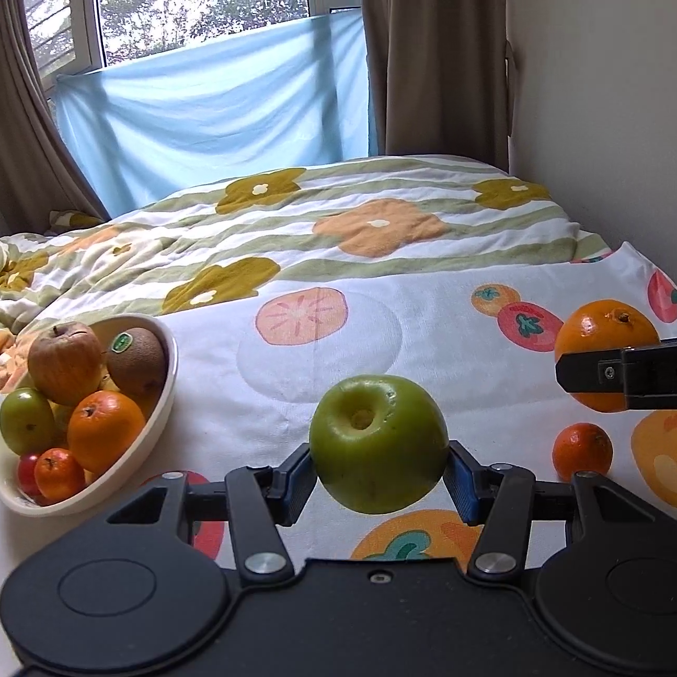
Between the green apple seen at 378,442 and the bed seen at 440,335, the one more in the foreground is the green apple.
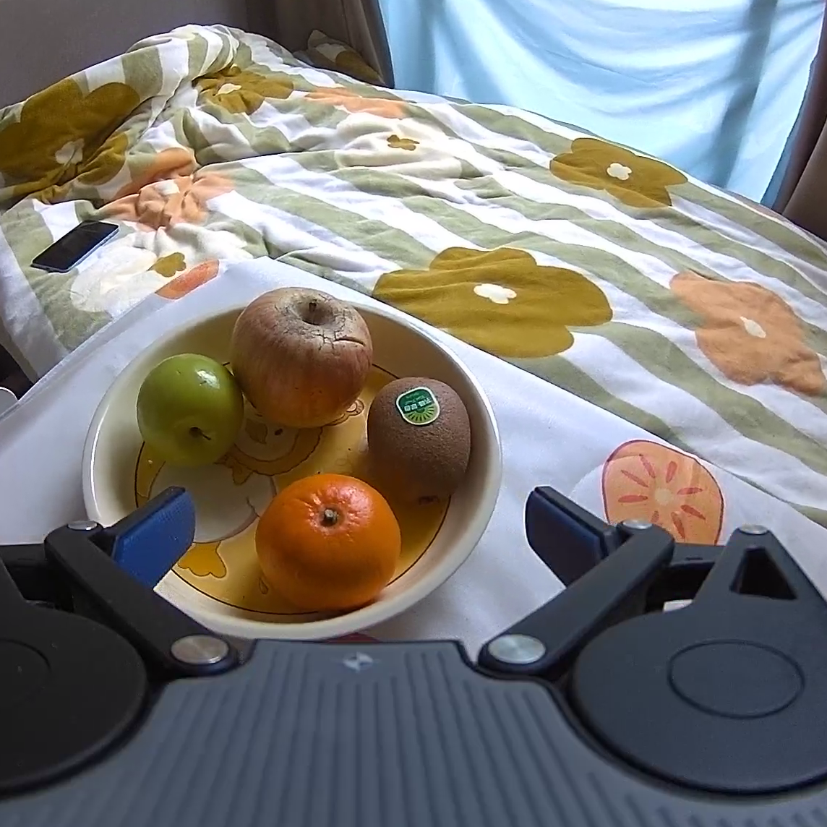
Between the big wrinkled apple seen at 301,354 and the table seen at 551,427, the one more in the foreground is the big wrinkled apple.
